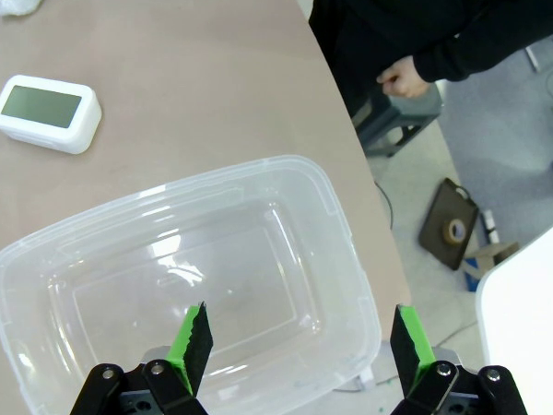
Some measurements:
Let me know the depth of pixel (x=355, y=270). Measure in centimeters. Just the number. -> 28.3
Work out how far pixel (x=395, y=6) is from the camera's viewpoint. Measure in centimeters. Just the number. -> 45.8
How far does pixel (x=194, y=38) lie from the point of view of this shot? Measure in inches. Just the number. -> 15.7
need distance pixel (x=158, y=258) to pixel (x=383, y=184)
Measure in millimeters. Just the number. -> 1257
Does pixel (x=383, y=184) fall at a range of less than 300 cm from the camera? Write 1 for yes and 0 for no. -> 1
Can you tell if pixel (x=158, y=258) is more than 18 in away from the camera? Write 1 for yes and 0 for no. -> 0
